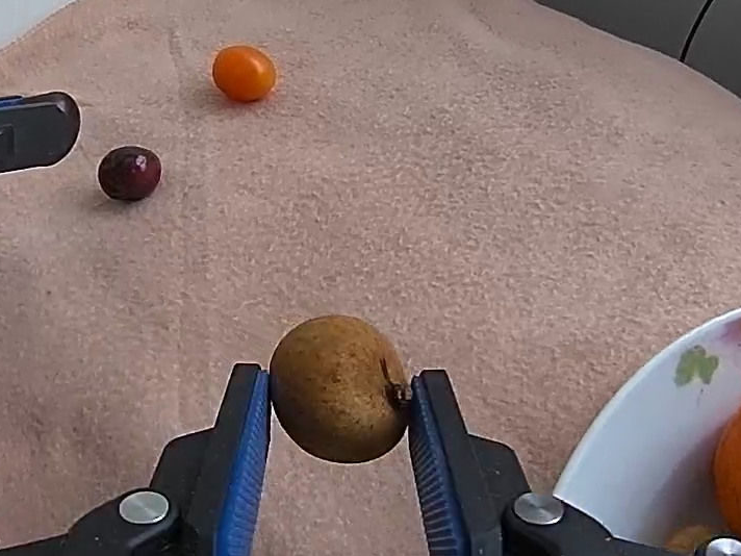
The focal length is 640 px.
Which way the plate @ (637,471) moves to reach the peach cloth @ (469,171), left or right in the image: left.
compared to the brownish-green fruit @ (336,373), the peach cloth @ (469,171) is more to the right in this shot.
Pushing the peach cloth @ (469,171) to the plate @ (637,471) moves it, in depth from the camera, closer
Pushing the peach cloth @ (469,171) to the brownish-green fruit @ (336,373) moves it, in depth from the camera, closer
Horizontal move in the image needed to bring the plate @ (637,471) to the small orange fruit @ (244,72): left.
